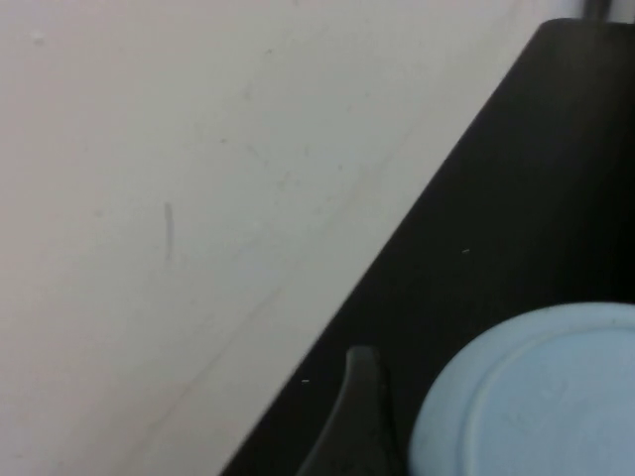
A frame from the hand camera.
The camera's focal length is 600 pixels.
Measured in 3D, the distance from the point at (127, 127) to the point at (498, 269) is 332 mm.
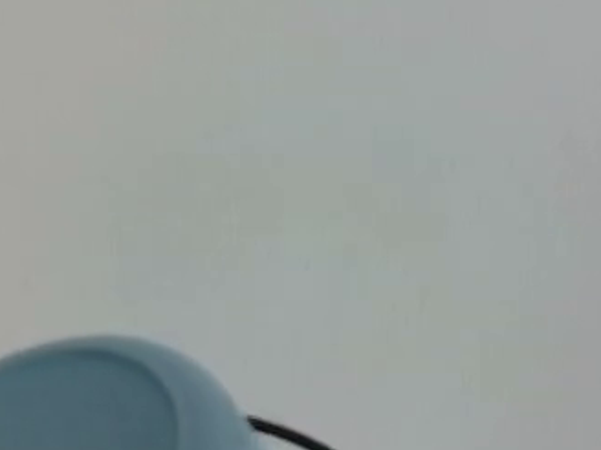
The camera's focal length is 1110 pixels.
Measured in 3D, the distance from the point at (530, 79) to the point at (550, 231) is 70 mm.
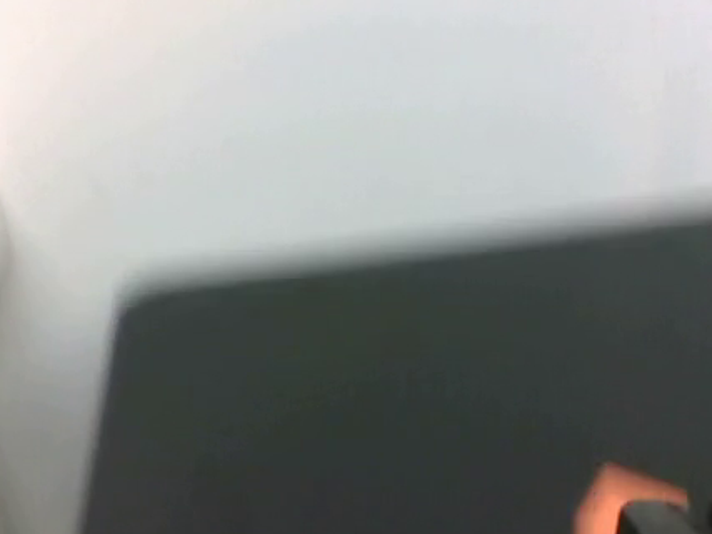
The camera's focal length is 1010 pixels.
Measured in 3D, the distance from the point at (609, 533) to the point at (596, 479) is 75 mm.
